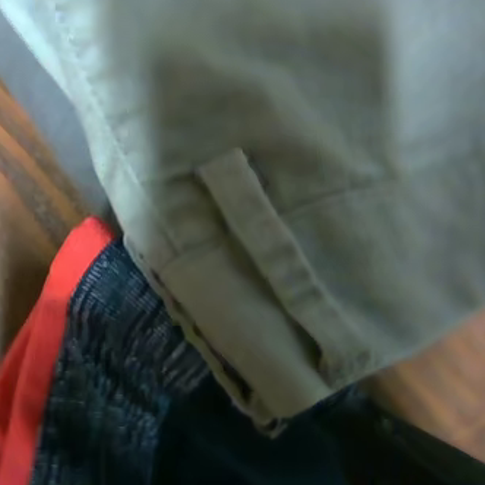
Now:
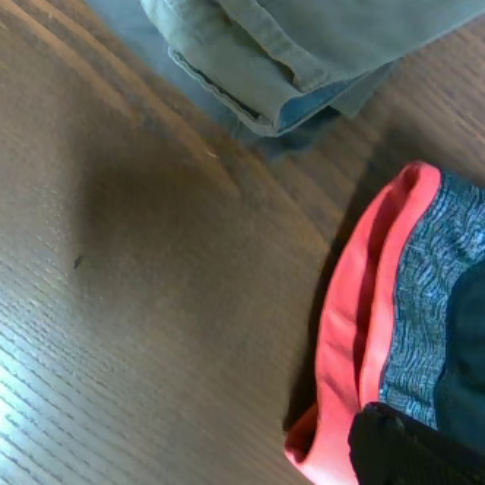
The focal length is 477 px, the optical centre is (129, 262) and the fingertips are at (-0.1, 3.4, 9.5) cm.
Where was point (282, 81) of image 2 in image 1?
[301, 361]
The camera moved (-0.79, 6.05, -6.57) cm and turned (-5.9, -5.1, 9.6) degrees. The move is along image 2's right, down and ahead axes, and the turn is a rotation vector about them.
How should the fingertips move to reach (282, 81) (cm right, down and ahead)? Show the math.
In image 1: (301, 361)
Lens distortion: small
With the camera's turn undone = (301, 361) rotated by (5.9, 5.1, -9.6) degrees = (358, 279)
Disparity in y = 279 - 81 = 198 px
Pixels from centre = 279 - 262 = 17 px
Depth = (focal length · move down - pixels from centre · move ahead) / disparity = (477 · 6.05 - 17 · (-6.57)) / 198 = (2885.85 - (-111.69)) / 198 = 2997.54 / 198 = 15.1 cm
Right of the camera = (x - centre x) · depth / focal length = (282 - 129) · 15.1 / 477 = 4.8 cm
Down from the camera = (y - centre y) · depth / focal length = (81 - 262) · 15.1 / 477 = -5.7 cm
From the fingertips = (right, down, depth) - fingertips = (4.8, -5.7, 15.1) - (-0.1, 3.4, 9.5) = (4.9, -9.1, 5.6) cm
Would the fingertips close on that exact spot? no
